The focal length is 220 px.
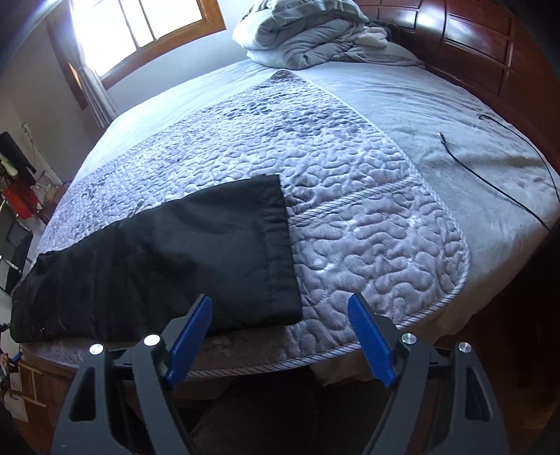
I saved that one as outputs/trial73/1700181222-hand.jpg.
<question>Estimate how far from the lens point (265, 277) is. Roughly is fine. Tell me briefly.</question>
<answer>About 21 centimetres from the camera.</answer>
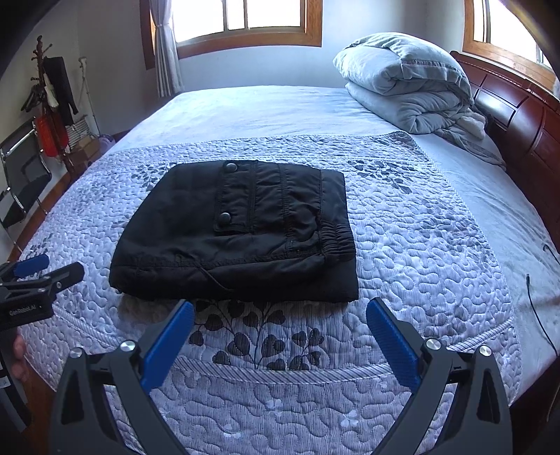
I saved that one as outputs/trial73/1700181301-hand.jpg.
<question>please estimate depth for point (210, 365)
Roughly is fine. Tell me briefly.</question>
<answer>21 centimetres, roughly.</answer>
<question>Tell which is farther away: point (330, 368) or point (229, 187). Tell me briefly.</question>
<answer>Point (229, 187).</answer>
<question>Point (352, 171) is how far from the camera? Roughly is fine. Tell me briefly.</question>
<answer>Approximately 48 centimetres.</answer>
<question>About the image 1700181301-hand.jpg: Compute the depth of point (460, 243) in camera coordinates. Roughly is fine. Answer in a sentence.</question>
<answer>The depth is 31 centimetres.</answer>
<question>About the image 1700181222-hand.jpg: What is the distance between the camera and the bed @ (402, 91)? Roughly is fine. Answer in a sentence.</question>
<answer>Its depth is about 43 centimetres.</answer>
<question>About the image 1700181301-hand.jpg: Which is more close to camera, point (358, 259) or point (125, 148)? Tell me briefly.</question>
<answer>Point (358, 259), I think.</answer>
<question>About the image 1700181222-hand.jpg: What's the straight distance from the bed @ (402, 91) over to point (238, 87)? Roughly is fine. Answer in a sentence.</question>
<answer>I'd say 62 centimetres.</answer>
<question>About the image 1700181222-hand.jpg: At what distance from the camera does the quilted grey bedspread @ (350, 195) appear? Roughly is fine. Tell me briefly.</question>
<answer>Depth: 26 centimetres.</answer>
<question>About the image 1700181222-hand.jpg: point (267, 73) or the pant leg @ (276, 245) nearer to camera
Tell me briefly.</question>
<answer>the pant leg @ (276, 245)</answer>
